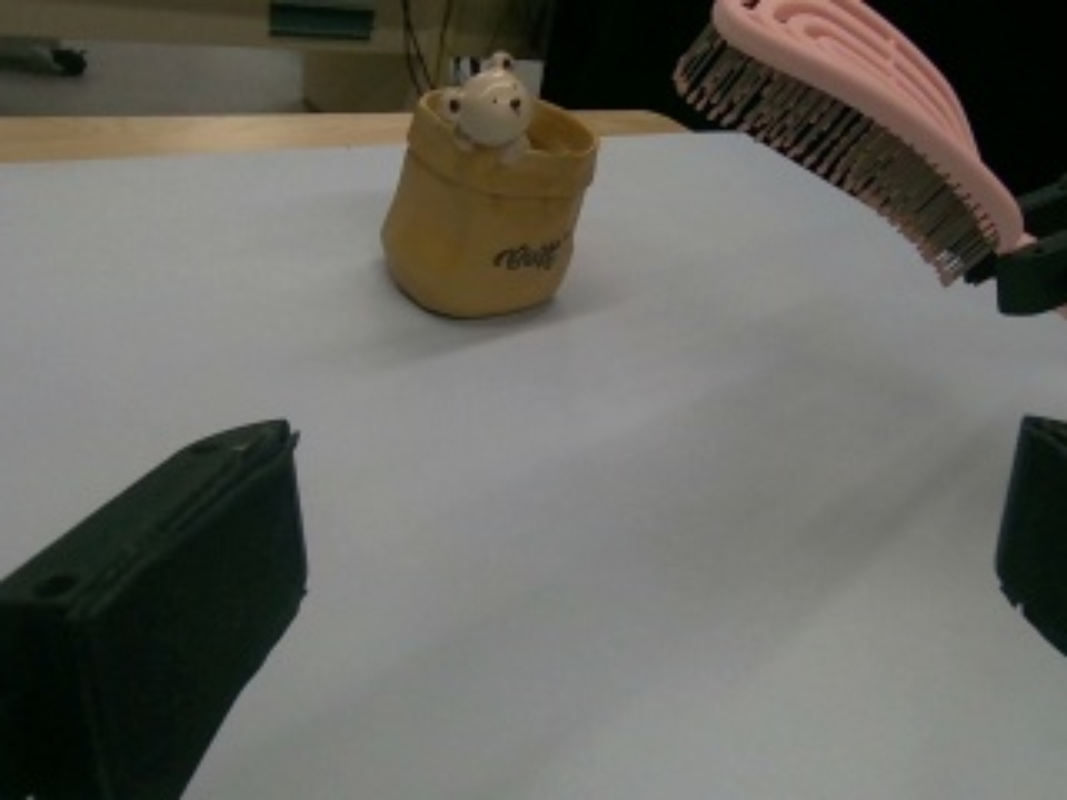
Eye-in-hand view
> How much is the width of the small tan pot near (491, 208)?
7.4 centimeters
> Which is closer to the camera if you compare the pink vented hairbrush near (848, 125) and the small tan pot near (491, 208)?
the pink vented hairbrush
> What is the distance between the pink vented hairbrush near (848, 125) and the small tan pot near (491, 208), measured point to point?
13.5 centimeters
